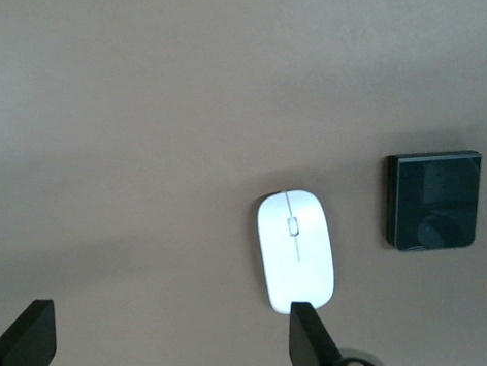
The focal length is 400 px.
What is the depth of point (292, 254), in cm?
33.1
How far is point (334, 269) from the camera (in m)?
0.362
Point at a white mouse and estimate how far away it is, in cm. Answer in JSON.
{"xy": [293, 234], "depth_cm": 32.8}
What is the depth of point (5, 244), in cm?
34.8
